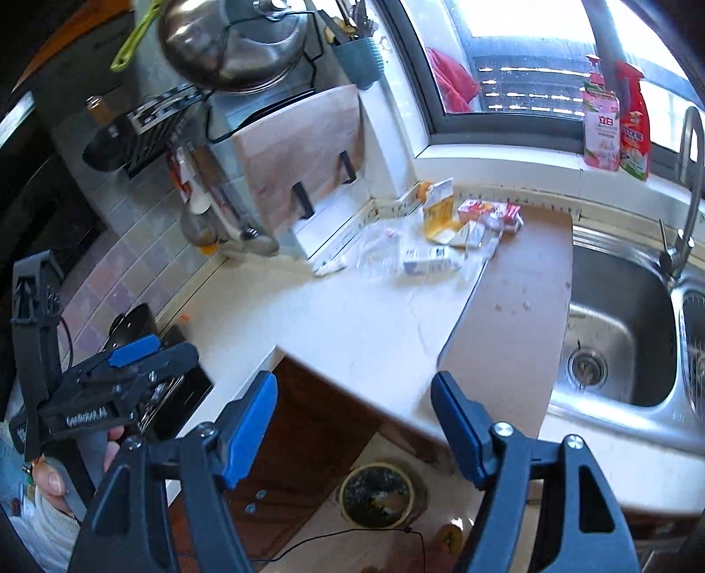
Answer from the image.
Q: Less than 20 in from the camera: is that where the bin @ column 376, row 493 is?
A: no
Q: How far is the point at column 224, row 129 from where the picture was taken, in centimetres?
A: Maybe 38.3 cm.
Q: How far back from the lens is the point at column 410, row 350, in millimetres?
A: Somewhere near 405 mm.
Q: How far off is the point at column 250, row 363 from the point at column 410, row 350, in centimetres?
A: It's about 32.3 cm.
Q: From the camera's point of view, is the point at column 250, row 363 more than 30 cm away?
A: yes
